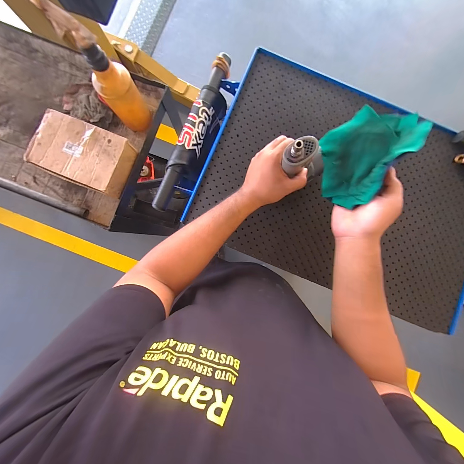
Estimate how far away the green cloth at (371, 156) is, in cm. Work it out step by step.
Edges: (417, 114), (331, 203)
Actual size: about 19.0 cm
Size in the image = sqrt((417 - 331)^2 + (203 - 114)^2) = 124 px
Focal length: about 210 px
Depth = focal length * actual size / size in the image = 210 * 19.0 / 124 = 32.2 cm
